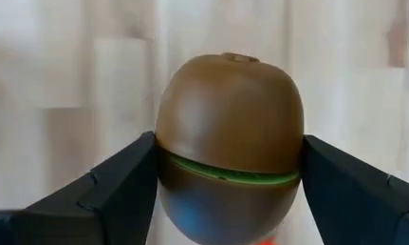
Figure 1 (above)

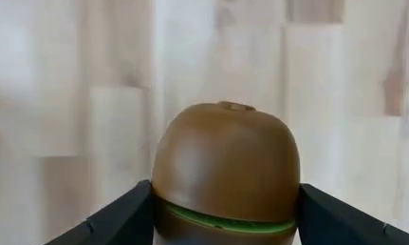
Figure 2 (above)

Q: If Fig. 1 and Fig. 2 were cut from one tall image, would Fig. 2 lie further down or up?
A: up
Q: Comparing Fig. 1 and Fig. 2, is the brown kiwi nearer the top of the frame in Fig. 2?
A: no
